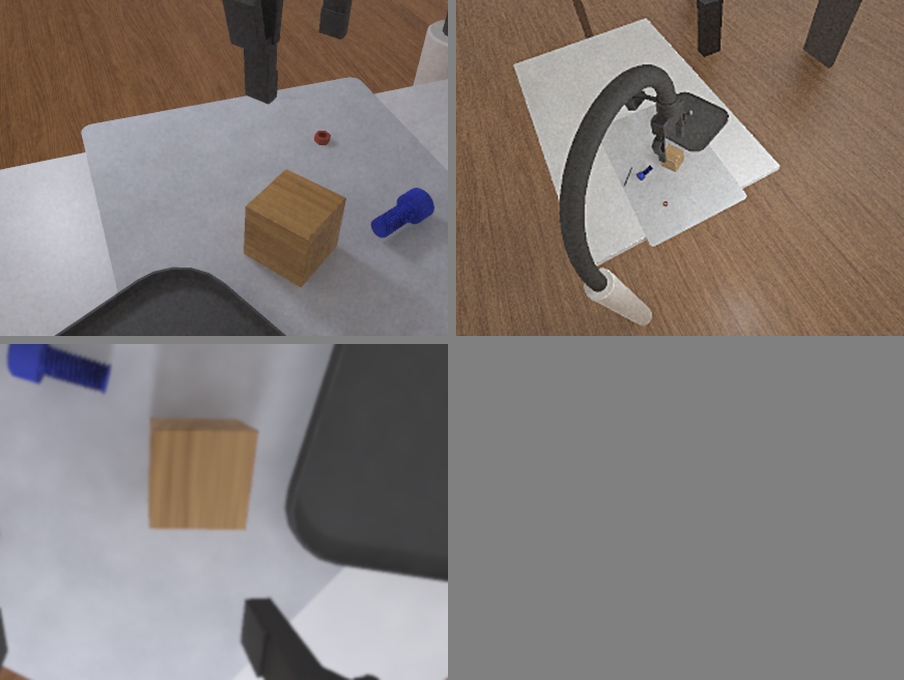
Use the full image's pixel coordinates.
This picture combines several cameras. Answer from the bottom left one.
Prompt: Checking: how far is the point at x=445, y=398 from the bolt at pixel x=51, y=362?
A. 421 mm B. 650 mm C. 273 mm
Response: C.

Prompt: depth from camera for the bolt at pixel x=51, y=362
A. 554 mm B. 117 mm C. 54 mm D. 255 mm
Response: D.

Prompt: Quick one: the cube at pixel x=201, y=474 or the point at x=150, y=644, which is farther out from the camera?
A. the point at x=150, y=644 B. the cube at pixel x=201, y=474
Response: A.

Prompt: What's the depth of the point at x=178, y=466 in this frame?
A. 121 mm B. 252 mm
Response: B.

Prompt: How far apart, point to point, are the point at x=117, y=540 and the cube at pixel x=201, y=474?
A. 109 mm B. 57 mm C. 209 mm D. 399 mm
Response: A.

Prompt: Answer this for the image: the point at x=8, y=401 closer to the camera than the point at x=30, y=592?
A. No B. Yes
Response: B.

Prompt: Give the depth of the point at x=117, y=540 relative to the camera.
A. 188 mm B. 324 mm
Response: B.

